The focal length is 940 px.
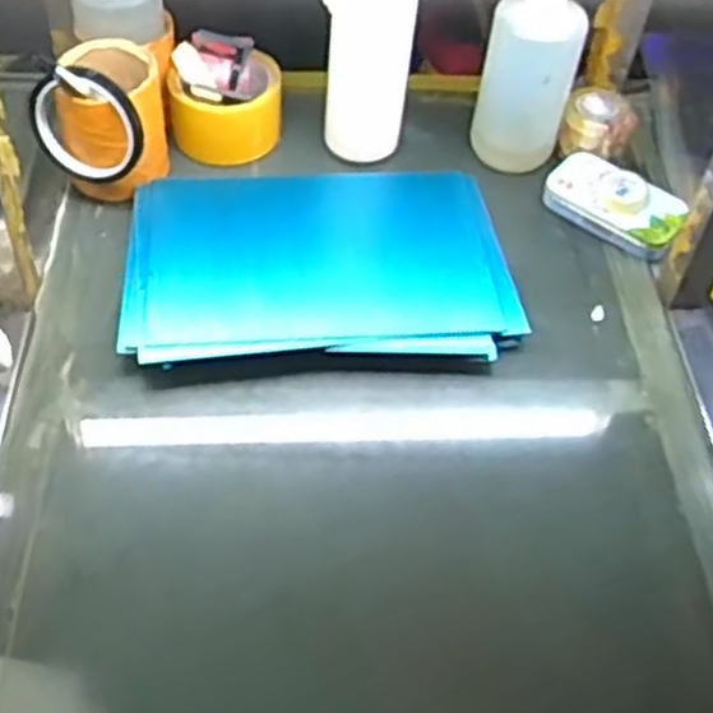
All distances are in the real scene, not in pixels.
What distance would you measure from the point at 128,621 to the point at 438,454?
219 mm

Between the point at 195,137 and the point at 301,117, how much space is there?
0.310 ft

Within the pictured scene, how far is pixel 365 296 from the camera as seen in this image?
2.297 feet

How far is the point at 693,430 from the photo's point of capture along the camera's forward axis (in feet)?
2.19

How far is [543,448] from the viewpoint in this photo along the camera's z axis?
635 mm

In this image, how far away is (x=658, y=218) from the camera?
761 millimetres

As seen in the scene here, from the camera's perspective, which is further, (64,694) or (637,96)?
(637,96)

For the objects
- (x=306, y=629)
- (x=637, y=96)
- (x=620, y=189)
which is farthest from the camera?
(x=637, y=96)

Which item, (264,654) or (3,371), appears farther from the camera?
(3,371)

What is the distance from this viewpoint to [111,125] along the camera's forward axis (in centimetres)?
68.2

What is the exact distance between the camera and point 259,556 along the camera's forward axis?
22.99 inches

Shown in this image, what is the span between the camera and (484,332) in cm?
67.3

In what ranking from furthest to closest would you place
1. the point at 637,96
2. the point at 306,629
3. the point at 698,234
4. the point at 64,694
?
the point at 637,96 → the point at 698,234 → the point at 306,629 → the point at 64,694

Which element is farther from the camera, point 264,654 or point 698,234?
point 698,234

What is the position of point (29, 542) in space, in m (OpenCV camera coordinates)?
(-0.197, 0.111, 0.569)

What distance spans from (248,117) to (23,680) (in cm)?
45.7

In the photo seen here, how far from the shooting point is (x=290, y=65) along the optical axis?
0.79m

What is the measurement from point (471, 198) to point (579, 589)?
0.33 metres

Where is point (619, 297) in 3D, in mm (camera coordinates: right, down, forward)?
(203, -47, 735)

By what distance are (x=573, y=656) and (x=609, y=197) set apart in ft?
1.19

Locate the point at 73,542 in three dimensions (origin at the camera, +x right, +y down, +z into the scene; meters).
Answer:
(-0.172, 0.111, 0.574)

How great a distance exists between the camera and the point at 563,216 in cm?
78.5

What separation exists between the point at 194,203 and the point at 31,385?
0.19m
